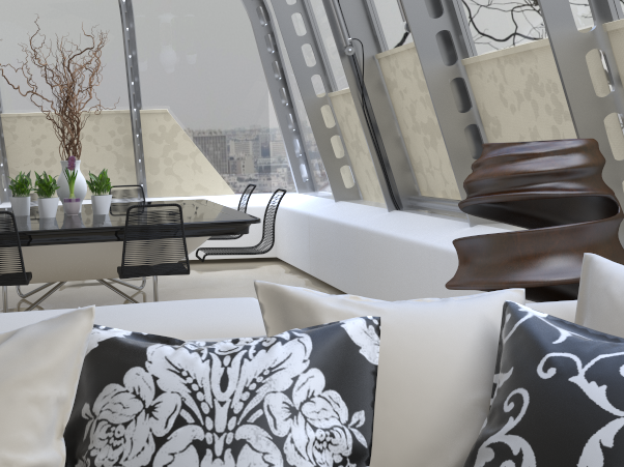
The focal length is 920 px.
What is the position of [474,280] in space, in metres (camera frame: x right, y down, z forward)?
(0.56, 0.16, 3.17)

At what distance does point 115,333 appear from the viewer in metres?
1.70

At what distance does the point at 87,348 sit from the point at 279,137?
876cm

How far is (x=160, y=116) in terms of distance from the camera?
10.2 meters

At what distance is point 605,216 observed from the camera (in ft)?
11.0

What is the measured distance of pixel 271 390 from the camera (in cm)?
155

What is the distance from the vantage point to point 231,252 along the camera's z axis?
23.3 feet

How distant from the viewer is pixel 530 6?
463 cm

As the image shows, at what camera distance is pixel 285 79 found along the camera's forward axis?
10009mm

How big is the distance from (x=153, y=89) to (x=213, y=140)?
864mm

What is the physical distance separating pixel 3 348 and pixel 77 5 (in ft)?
29.0

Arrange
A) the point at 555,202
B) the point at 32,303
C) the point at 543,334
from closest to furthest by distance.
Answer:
the point at 543,334, the point at 555,202, the point at 32,303

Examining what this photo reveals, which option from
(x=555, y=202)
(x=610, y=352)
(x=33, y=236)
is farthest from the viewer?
(x=33, y=236)

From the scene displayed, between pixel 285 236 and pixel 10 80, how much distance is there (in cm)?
354

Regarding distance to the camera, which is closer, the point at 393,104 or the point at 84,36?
the point at 393,104

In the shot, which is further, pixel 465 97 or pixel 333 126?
pixel 333 126

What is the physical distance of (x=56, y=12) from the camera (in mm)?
9784

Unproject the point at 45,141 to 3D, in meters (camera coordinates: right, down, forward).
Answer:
(-2.99, -1.03, 10.25)

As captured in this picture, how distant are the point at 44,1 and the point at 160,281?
11.0 ft

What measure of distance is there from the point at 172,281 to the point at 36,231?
3008mm

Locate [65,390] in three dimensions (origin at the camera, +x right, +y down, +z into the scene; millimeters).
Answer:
(-411, 262, 1557)

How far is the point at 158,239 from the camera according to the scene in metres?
5.82

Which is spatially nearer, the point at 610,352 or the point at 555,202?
the point at 610,352
